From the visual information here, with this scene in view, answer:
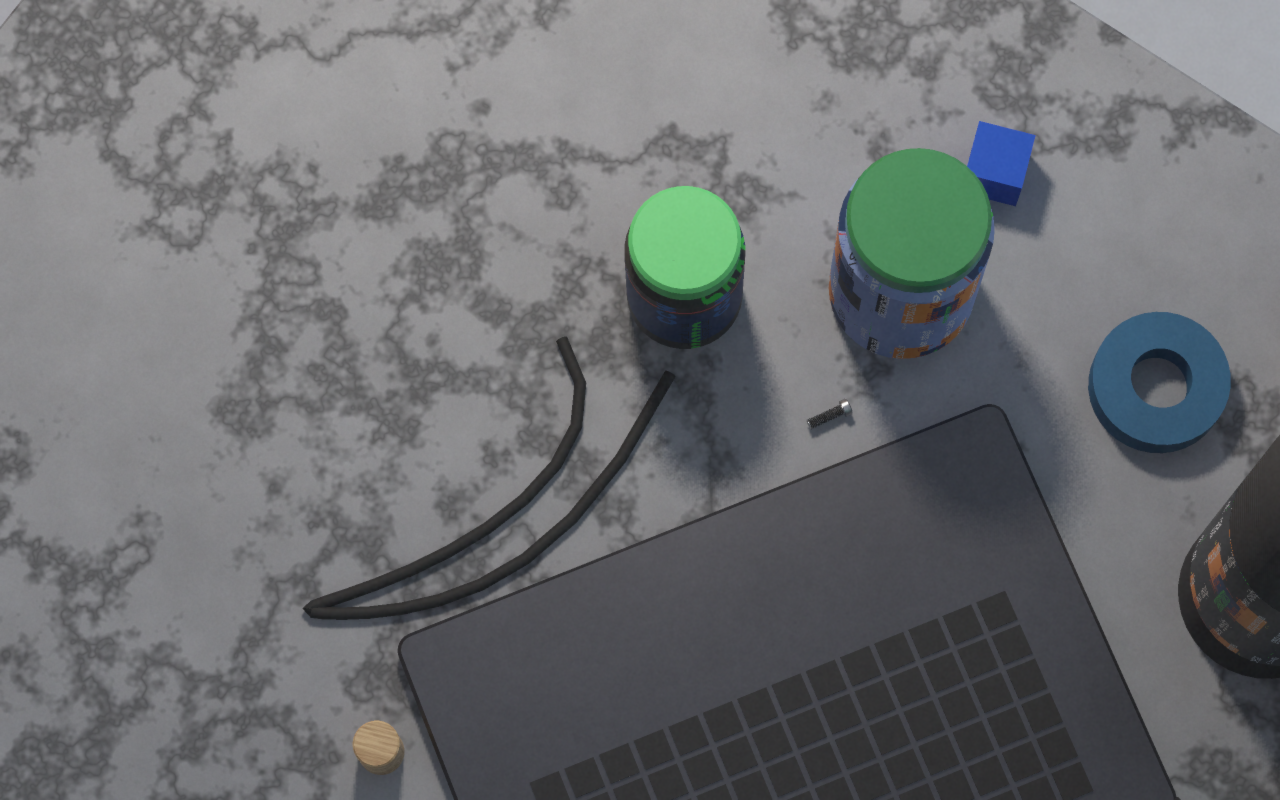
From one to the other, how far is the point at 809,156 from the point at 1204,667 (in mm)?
342

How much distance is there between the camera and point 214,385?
5.356 ft

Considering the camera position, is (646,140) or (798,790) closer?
(798,790)

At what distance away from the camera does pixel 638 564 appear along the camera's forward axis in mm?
1593

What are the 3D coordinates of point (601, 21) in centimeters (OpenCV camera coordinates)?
(-2.1, -20.6, 168.1)

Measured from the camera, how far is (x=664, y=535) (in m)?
1.60

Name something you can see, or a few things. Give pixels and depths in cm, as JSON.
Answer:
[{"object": "bolt", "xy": [831, 414], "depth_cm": 161.7}]

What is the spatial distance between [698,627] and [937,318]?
200mm

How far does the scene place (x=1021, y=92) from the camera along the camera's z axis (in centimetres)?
166.8

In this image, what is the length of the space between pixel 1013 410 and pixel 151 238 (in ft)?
1.54

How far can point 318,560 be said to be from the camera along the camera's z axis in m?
1.61

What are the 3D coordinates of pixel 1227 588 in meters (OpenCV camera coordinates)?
(0.282, 0.090, 1.479)

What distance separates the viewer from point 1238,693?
1585 mm

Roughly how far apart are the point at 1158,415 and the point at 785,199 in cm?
22.9

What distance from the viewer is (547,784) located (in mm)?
1565

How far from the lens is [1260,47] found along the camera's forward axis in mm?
2350
